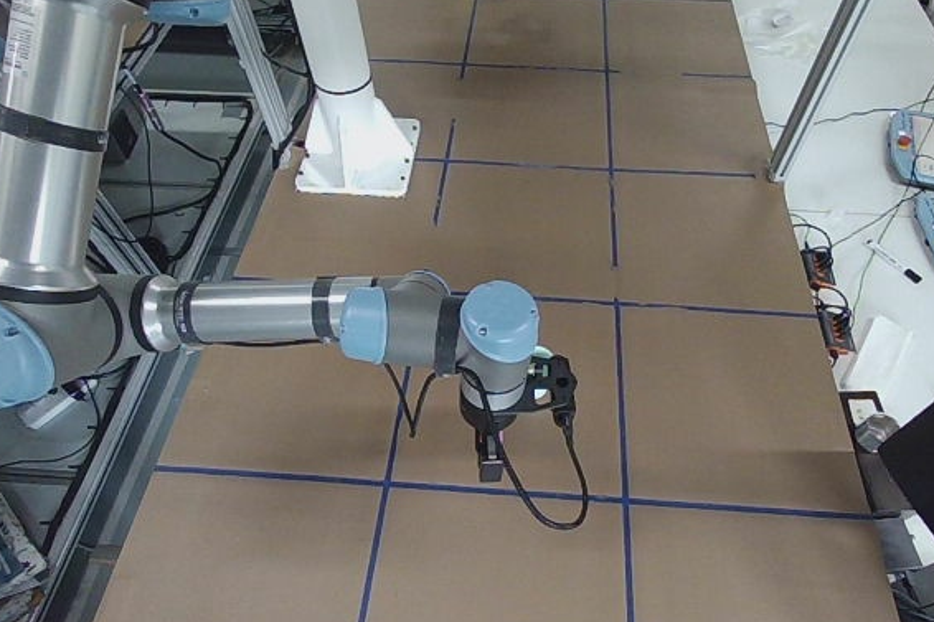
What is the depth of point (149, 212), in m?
2.332
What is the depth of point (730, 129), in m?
1.558
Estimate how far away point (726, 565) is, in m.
0.950
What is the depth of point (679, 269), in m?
1.292
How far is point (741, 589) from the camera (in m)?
0.929
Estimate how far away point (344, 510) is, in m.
1.000
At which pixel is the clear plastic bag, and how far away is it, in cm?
(781, 30), 194.9 cm
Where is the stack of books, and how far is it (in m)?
(10, 568), 1.523 m
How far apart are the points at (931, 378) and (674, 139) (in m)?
0.778
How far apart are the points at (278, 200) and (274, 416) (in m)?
0.551
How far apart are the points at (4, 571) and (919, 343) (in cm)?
221.0
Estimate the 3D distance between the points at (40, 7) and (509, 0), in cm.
161.5
